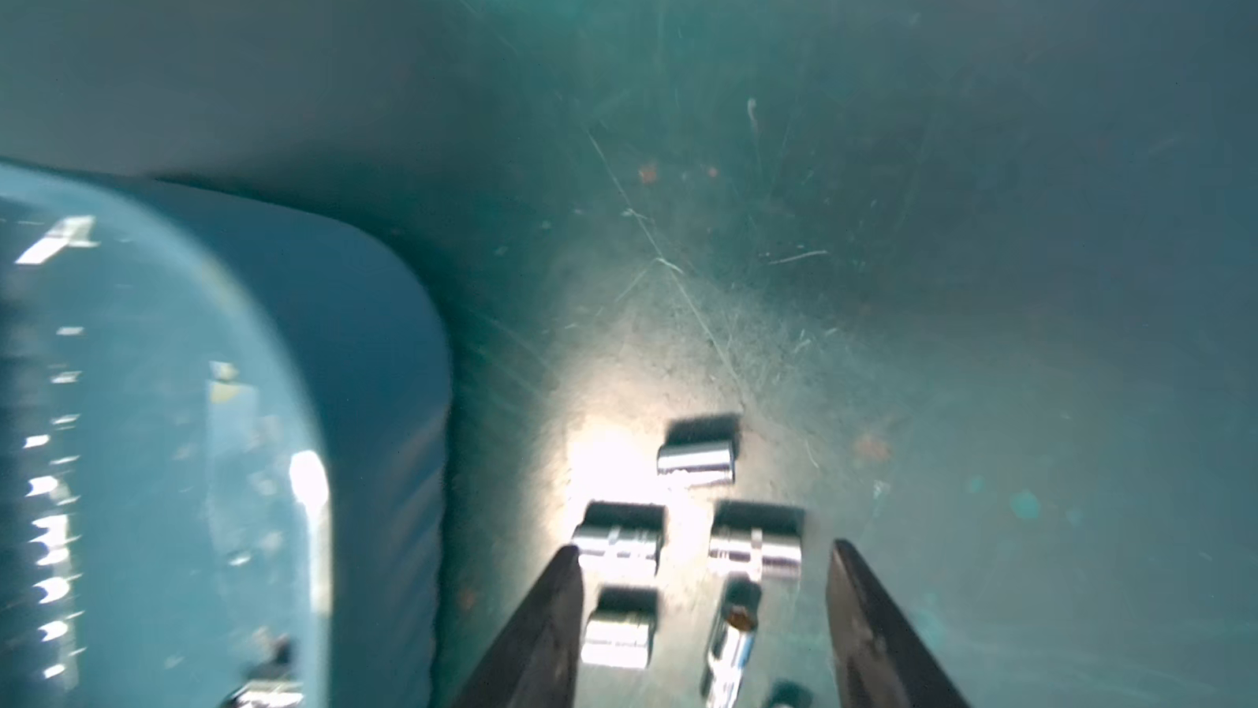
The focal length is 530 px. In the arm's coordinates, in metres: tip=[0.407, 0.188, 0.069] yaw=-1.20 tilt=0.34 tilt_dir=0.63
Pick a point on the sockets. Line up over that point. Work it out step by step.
Sockets: pixel (695, 459)
Going straight down, the gripper lands at: (711, 462)
Gap right in the image ≈ -0.005 m
Gap up in the image ≈ 0.000 m
Image right, in the arm's axes = (cos(yaw), sin(yaw)) = (cos(-1.20), sin(-1.20)) = (0.362, -0.932)
Image up, in the arm's axes = (-sin(yaw), cos(yaw)) = (0.932, 0.362)
Move = gap right × image right + gap up × image up = -0.005 × (0.362, -0.932) + 0.000 × (0.932, 0.362) = (-0.002, 0.005) m
Target = tip + move = (0.407, 0.188) + (-0.002, 0.005) = (0.405, 0.193) m
Distance to move = √((-0.002)² + 0.005²) = 0.005 m
Lined up before moving (within 0.02 m)? 0.005 < 0.02, so yes
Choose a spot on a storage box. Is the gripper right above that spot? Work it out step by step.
Storage box: pixel (378, 360)
Going straight down, the gripper lands at: (711, 462)
Gap right in the image ≈ -0.072 m
Gap up in the image ≈ 0.033 m
Image right, in the arm's axes = (cos(yaw), sin(yaw)) = (cos(-1.20), sin(-1.20)) = (0.362, -0.932)
Image up, in the arm's axes = (-sin(yaw), cos(yaw)) = (0.932, 0.362)
Move = gap right × image right + gap up × image up = -0.072 × (0.362, -0.932) + 0.033 × (0.932, 0.362) = (0.005, 0.079) m
Target = tip + move = (0.407, 0.188) + (0.005, 0.079) = (0.412, 0.267) m
Distance to move = √(0.005² + 0.079²) = 0.079 m
Lined up (within 0.02 m)? 0.079 ≥ 0.02, so no
